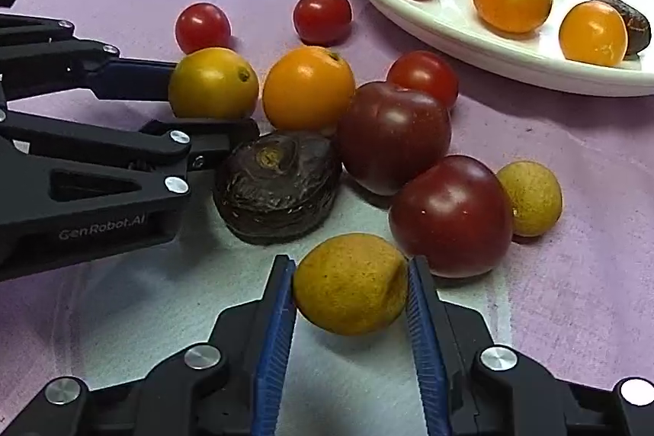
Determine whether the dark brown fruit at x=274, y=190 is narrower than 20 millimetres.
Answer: No.
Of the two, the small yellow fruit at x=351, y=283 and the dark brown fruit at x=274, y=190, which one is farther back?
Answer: dark brown fruit
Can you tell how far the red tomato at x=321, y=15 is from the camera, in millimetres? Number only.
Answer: 229
